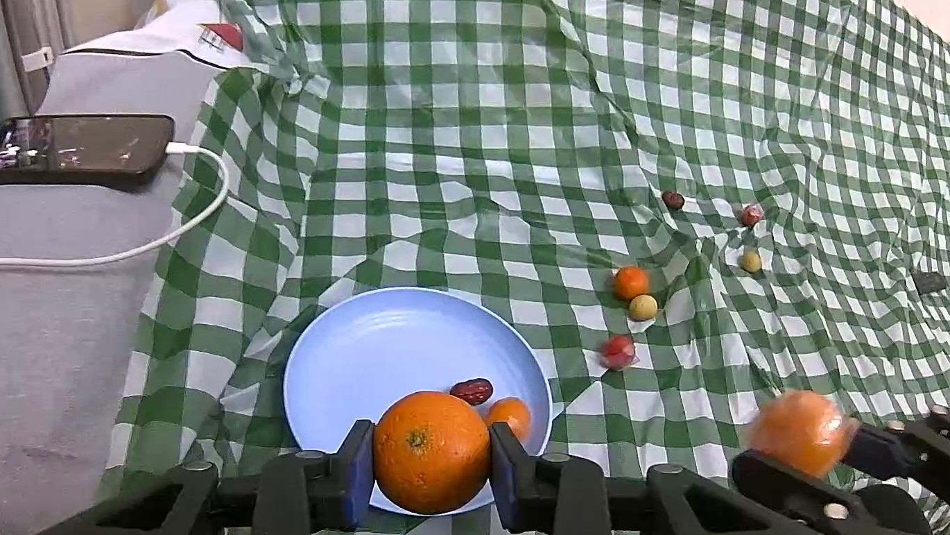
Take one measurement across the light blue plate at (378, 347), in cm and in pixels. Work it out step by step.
Actual size ≈ 19.8 cm
Opposite edges: (286, 369), (542, 371)
Size in pixels = √((542 - 286)² + (371 - 369)²) = 256 px
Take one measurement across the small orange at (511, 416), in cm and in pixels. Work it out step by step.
Actual size ≈ 3.2 cm
Opposite edges: (492, 405), (530, 427)
Size in pixels = √((530 - 492)² + (427 - 405)²) = 44 px
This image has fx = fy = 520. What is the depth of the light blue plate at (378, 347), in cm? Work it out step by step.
Distance from the camera = focal length × actual size / size in pixels = 520 × 19.8 / 256 = 40.2 cm
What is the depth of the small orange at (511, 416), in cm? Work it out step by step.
Distance from the camera = focal length × actual size / size in pixels = 520 × 3.2 / 44 = 37.8 cm
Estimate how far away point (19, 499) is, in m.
0.159
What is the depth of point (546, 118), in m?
0.636
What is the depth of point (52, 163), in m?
0.266
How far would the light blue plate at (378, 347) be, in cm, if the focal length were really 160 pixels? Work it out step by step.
Distance from the camera = focal length × actual size / size in pixels = 160 × 19.8 / 256 = 12.4 cm
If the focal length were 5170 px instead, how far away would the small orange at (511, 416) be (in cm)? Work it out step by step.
Distance from the camera = focal length × actual size / size in pixels = 5170 × 3.2 / 44 = 376.0 cm
